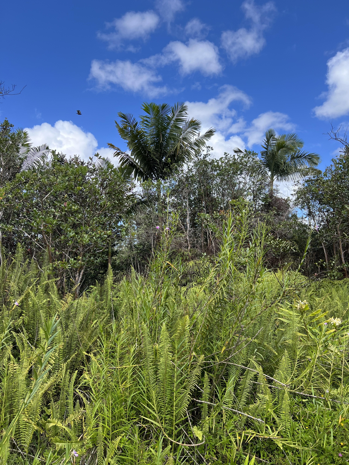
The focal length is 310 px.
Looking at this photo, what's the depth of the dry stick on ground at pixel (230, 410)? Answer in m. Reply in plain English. That's 1.91 m.
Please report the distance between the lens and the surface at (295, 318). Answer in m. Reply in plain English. Its depth is about 2.17 m.
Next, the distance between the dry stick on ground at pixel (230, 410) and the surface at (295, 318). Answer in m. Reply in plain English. roughly 0.74 m
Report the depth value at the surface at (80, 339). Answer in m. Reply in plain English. Its depth is about 2.38 m.
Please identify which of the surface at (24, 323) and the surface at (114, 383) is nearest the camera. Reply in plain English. That would be the surface at (114, 383).
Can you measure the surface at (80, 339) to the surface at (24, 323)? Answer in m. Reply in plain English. Straight line: 0.61 m.
